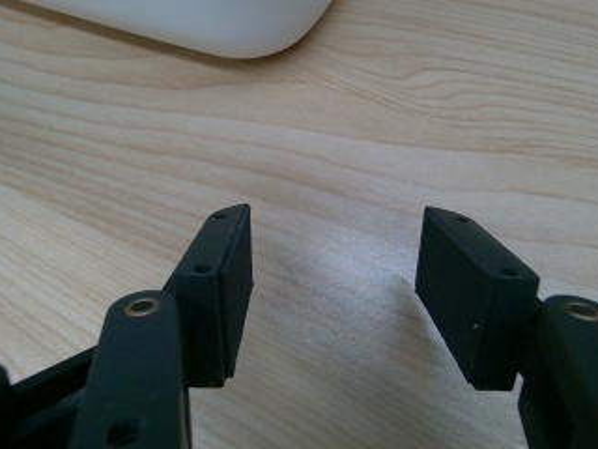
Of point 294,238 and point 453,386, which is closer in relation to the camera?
point 453,386

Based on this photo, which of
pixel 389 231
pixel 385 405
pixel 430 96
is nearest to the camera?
pixel 385 405

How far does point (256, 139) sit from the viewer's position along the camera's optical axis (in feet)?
0.473

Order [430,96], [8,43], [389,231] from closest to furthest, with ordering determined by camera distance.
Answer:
[389,231] → [430,96] → [8,43]

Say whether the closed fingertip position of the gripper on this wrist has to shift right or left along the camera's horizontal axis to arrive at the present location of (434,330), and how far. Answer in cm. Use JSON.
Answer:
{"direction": "right", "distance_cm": 2.7}

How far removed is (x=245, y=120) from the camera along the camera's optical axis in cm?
14.9

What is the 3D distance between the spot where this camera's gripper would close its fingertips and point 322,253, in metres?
0.011

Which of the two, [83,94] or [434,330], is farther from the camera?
[83,94]

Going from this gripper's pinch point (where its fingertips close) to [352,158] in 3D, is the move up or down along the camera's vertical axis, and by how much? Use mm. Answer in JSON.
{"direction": "up", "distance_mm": 29}

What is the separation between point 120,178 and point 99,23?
0.242 ft

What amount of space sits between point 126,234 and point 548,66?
16.5 centimetres

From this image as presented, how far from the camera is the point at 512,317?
0.070 m

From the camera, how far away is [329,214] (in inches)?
5.06

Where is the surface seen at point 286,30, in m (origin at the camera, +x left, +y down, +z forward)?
(0.004, -0.068, 0.142)

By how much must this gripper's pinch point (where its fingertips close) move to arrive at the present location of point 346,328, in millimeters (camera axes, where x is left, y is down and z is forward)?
(-3, 22, 0)

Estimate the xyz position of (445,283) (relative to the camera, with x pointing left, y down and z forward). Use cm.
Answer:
(-3.1, 1.2, 8.5)

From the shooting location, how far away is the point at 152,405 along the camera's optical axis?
0.048 metres

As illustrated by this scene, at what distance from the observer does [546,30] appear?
0.163m

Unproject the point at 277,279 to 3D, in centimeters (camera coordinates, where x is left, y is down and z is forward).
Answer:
(0.6, 1.6, 12.0)

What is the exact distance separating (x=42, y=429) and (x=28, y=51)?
0.177m

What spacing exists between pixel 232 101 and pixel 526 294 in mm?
121

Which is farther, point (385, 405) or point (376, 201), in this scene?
point (376, 201)

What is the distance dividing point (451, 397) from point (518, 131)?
0.305 feet

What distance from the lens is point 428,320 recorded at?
111mm

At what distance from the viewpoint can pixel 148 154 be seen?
14.4 centimetres

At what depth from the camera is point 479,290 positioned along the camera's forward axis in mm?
72

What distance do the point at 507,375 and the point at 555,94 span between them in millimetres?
119
